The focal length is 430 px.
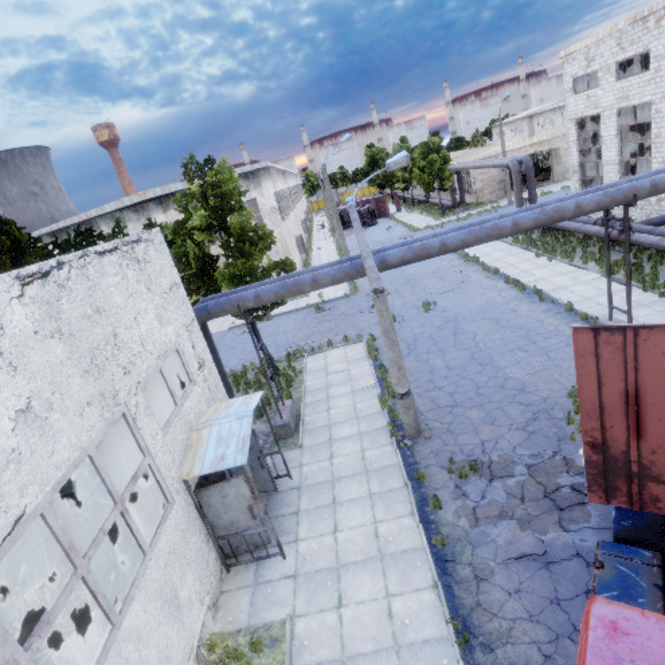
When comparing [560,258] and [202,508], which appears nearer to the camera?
[202,508]

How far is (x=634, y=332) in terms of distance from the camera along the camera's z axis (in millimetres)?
4427

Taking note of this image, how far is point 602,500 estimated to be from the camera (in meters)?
5.59

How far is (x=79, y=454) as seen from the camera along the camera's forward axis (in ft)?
21.5

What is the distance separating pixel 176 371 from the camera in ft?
43.7

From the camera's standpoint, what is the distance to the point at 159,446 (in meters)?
8.86

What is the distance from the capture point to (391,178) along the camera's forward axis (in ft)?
227

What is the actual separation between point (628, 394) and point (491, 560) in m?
5.71

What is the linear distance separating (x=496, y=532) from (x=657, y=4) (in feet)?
89.3

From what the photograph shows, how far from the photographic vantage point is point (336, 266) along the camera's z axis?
44.3 feet

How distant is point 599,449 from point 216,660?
319 inches

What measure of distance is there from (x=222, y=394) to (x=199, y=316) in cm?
259

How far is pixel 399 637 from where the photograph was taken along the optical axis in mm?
7883

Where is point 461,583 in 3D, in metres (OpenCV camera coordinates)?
(2.55, 5.00, 8.54)

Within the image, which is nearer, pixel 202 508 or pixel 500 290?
pixel 202 508

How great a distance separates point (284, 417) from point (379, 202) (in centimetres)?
5444

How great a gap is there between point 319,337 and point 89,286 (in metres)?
16.5

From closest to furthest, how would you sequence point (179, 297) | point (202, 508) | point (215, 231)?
1. point (202, 508)
2. point (179, 297)
3. point (215, 231)

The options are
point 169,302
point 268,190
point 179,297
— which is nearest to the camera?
point 169,302

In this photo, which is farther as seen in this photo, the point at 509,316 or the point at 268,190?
the point at 268,190

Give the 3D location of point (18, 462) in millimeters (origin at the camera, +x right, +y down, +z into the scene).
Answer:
(-4014, 1661, 5372)

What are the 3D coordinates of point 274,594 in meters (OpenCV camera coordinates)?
(-1.29, 5.79, 9.40)

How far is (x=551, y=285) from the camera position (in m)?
21.8
